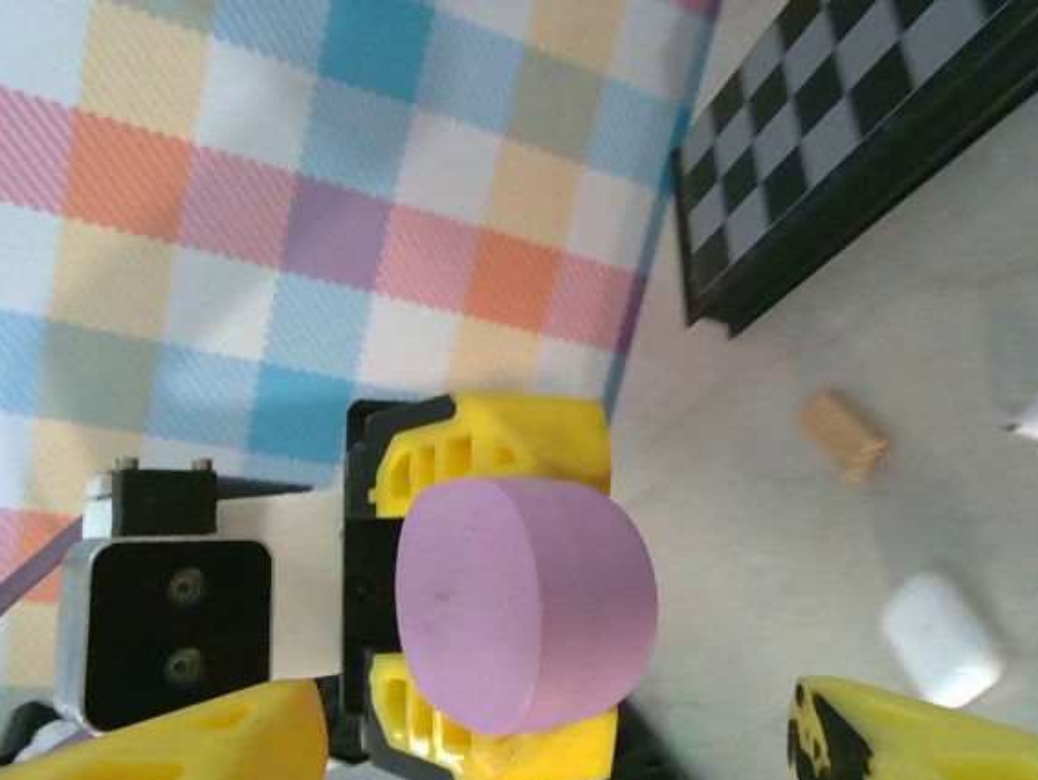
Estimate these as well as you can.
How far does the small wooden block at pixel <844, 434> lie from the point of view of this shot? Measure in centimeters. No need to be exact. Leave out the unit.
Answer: 42
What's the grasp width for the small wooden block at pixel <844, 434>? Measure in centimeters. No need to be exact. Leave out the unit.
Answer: 4
